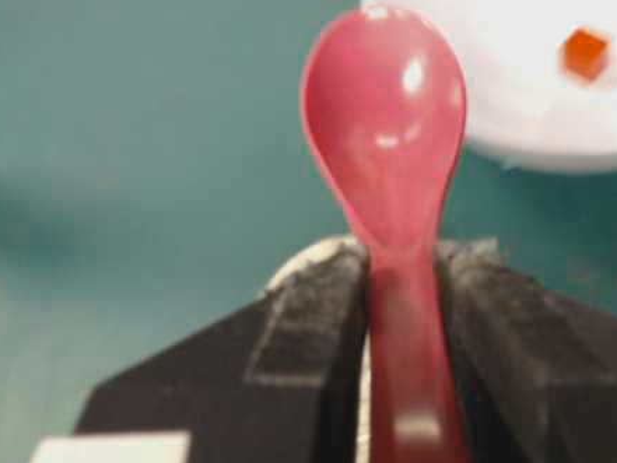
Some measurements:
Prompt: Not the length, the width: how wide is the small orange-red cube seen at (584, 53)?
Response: 1.8 centimeters

